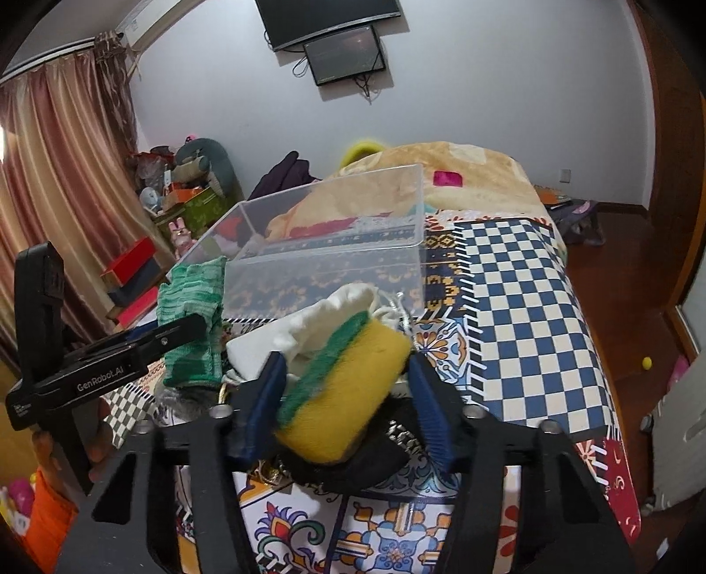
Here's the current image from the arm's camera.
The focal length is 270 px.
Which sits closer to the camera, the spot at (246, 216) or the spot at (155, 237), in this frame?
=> The spot at (246, 216)
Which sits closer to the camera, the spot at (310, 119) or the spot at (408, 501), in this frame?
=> The spot at (408, 501)
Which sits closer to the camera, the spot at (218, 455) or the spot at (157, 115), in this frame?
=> The spot at (218, 455)
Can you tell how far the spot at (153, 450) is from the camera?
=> 5.2 centimeters
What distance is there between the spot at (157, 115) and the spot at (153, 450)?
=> 239.4 centimeters
